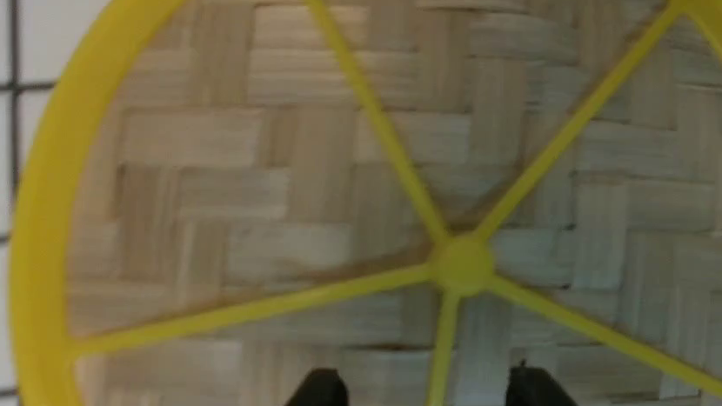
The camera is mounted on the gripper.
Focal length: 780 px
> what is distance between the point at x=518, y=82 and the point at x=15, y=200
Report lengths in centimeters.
approx 13.8 centimeters
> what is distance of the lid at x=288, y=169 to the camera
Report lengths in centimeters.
The lid at x=288, y=169 sits about 19.5 centimeters away.
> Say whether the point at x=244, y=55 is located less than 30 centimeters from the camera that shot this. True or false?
true
